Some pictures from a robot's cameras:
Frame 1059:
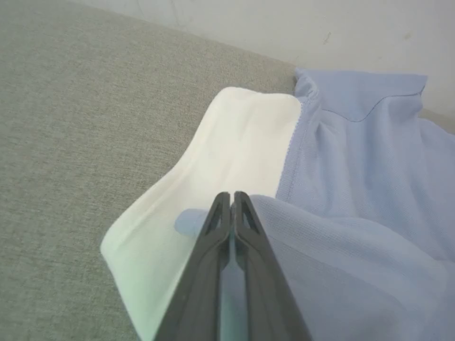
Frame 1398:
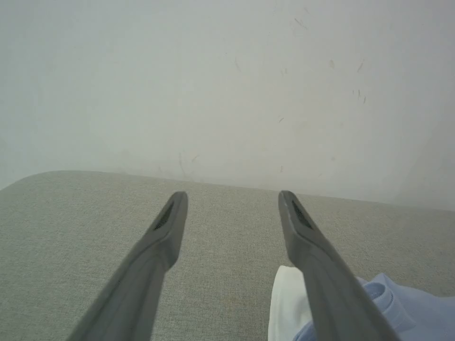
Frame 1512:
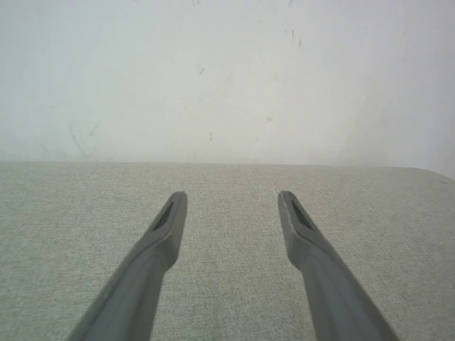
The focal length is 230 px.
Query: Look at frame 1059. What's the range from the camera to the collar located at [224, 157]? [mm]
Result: Its depth is about 171 mm.
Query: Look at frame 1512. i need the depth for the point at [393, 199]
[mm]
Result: Its depth is about 330 mm.
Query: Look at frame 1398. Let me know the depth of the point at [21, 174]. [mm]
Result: 657 mm, roughly.
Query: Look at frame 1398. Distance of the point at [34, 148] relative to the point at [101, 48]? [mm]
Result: Close to 332 mm.
